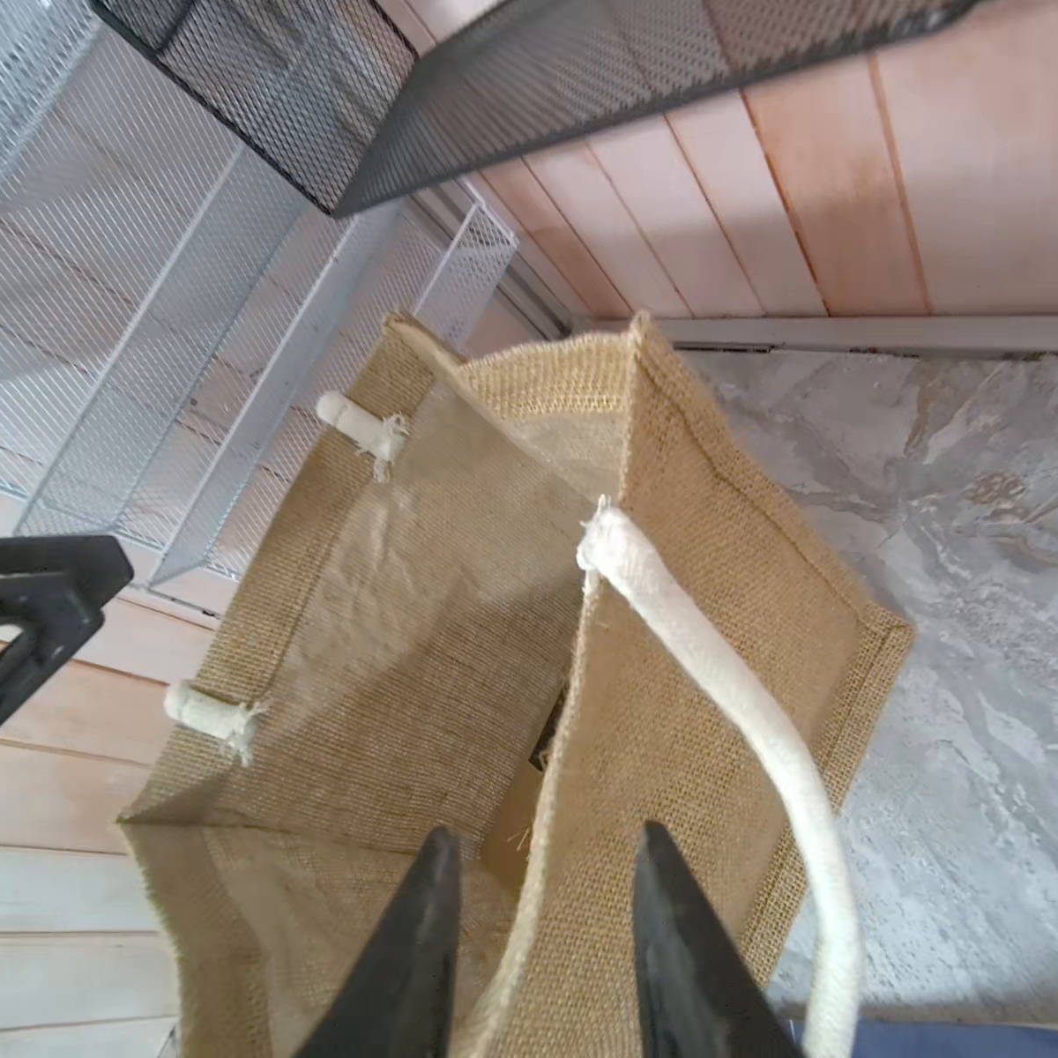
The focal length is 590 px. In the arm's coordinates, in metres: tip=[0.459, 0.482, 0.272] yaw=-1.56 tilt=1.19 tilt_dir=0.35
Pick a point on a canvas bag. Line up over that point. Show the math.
Canvas bag: pixel (417, 637)
Where the gripper would land: (923, 924)
Gap right in the image ≈ -0.160 m
Gap up in the image ≈ 0.111 m
Image right, in the arm's axes = (cos(yaw), sin(yaw)) = (cos(-1.56), sin(-1.56)) = (0.011, -1.000)
Image up, in the arm's axes = (-sin(yaw), cos(yaw)) = (1.000, 0.011)
Move = gap right * image right + gap up * image up = -0.160 * (0.011, -1.000) + 0.111 * (1.000, 0.011) = (0.109, 0.161) m
Goal = tip + move = (0.459, 0.482) + (0.109, 0.161) = (0.568, 0.643) m
Length of the move = sqrt(0.109^2 + 0.161^2) = 0.194 m
Lined up already (within 0.02 m)? 0.194 >= 0.02, so no
